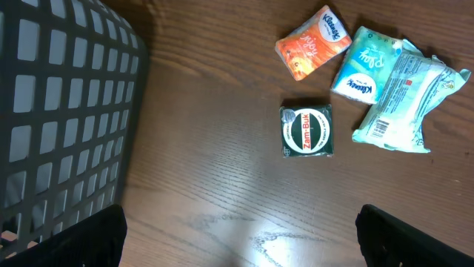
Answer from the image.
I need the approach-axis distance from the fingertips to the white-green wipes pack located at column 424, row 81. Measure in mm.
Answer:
181 millimeters.
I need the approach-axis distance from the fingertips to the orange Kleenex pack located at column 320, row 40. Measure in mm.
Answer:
216 millimeters.
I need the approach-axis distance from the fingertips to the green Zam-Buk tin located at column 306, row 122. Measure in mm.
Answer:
199 millimeters.
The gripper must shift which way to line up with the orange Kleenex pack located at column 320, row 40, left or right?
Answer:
Right.
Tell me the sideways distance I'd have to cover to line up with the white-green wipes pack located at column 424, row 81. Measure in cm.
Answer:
Right: 20 centimeters.
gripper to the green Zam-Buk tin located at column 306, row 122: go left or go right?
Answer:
Right.
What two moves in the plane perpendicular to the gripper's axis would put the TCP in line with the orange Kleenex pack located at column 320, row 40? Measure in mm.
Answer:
Right: 91 millimeters, up: 48 millimeters.
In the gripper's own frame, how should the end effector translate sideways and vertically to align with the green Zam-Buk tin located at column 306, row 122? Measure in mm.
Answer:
Right: 83 millimeters, down: 44 millimeters.
